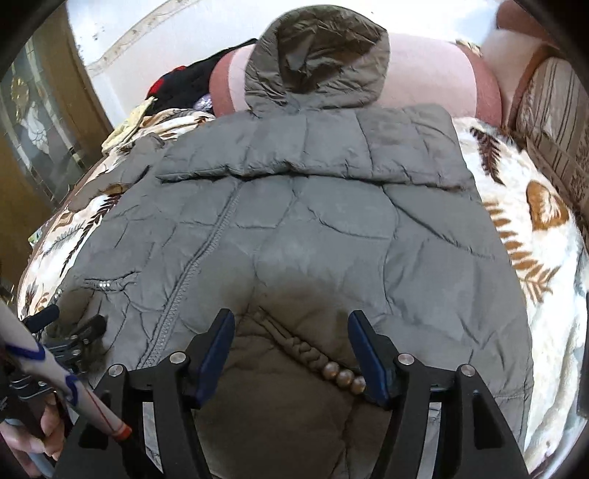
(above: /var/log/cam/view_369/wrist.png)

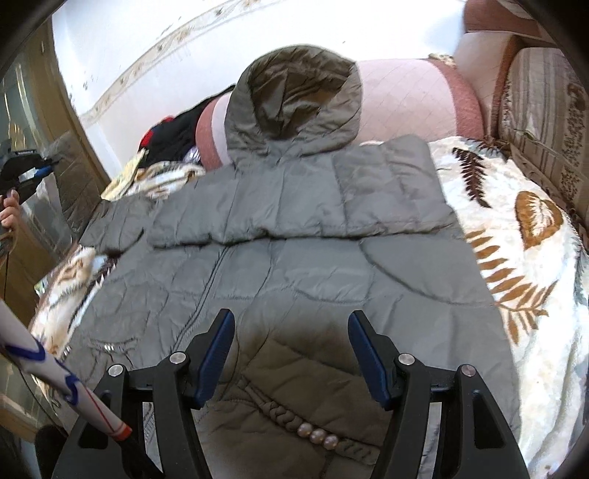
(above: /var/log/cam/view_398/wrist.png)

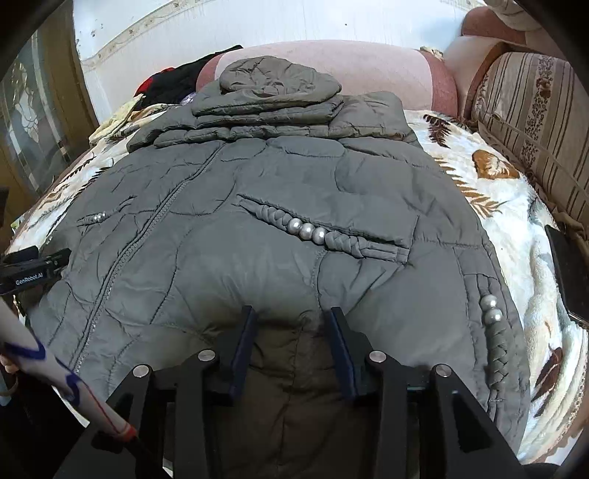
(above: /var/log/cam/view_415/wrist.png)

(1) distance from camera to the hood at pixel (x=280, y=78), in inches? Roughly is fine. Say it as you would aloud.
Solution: Eleven inches.
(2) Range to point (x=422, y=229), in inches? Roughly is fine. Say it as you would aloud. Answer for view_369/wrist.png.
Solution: Six inches.
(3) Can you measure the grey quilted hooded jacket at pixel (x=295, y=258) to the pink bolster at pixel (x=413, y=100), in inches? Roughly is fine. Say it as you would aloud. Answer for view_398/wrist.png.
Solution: Nineteen inches.
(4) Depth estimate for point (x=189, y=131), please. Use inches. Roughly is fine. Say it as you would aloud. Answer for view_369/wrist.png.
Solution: Eleven inches.
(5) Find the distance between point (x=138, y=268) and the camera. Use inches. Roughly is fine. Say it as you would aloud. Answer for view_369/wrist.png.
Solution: Eight inches.
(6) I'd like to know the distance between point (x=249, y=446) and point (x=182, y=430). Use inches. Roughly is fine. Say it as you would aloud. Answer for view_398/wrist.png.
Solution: Four inches.
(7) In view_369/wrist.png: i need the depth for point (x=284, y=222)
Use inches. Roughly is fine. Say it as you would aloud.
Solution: Eight inches.
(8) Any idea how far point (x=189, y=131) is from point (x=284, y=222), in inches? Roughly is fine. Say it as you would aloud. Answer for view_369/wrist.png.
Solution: Nine inches.
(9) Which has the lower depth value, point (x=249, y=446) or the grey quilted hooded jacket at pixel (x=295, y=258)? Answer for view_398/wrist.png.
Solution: Point (x=249, y=446).
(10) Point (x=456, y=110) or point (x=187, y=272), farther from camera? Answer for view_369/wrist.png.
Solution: Point (x=456, y=110).
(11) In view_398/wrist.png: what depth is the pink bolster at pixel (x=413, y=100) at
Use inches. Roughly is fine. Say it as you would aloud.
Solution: Fifteen inches.
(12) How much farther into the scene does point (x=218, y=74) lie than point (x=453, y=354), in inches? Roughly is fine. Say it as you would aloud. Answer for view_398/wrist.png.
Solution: Twenty-one inches.
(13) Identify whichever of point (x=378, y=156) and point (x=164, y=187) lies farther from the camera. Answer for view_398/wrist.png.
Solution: Point (x=164, y=187).
